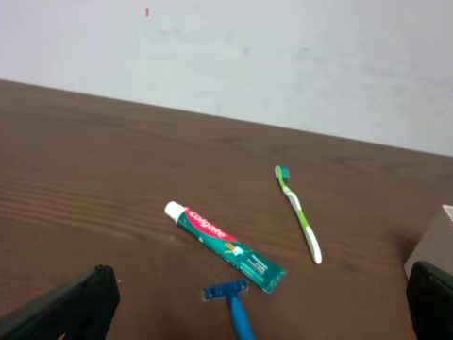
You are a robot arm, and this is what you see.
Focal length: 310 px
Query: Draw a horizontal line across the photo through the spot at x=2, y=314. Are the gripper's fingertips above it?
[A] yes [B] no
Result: [A]
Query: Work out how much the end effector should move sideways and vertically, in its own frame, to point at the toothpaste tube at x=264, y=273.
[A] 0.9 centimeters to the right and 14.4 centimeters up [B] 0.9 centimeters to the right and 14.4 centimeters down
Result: [B]
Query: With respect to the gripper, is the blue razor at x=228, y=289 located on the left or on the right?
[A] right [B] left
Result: [B]
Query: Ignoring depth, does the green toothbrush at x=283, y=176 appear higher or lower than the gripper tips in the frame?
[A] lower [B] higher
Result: [B]
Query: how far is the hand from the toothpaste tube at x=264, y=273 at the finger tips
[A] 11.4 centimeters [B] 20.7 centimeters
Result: [B]
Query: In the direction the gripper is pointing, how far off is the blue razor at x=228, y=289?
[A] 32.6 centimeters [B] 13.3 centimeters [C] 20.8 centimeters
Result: [B]
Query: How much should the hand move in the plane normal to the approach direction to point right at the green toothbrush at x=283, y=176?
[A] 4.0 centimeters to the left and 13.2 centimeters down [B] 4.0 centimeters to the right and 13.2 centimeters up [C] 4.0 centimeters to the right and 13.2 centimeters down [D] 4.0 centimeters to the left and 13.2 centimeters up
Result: [C]
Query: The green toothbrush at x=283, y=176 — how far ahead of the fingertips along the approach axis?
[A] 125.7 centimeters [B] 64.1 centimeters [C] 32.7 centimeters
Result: [C]
